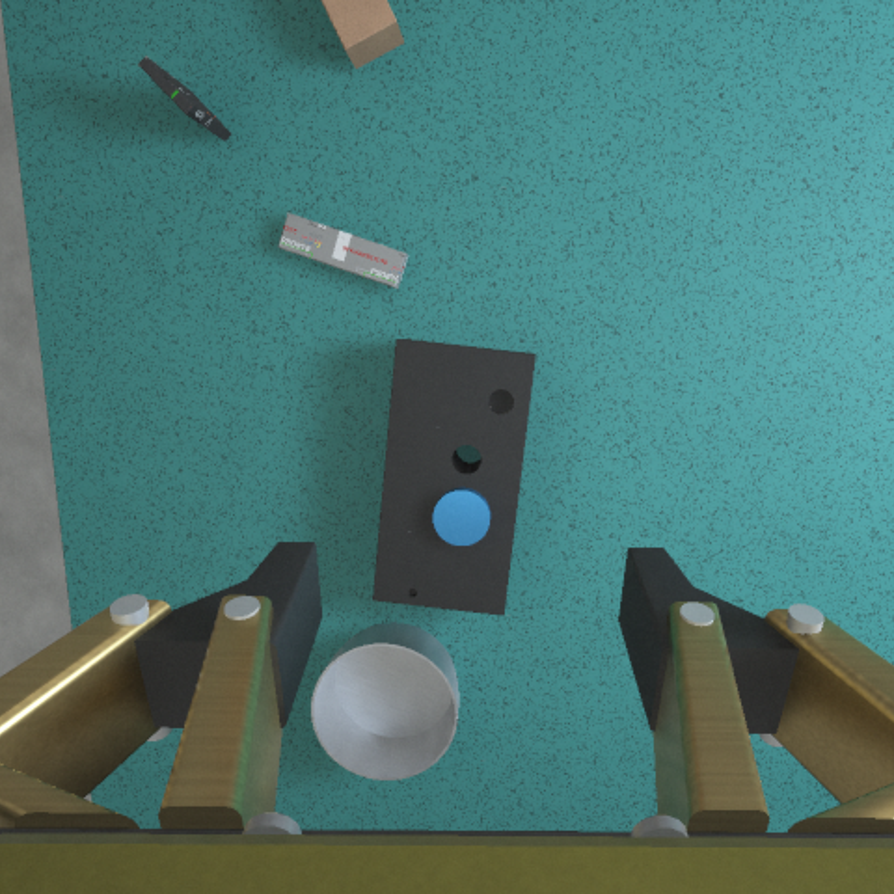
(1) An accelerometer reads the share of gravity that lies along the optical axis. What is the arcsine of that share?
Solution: ~80 degrees
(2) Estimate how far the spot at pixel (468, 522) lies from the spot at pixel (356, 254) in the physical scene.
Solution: ~183 mm
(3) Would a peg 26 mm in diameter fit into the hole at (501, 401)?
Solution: nope
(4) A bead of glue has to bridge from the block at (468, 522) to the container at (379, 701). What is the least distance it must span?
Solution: ~26 mm
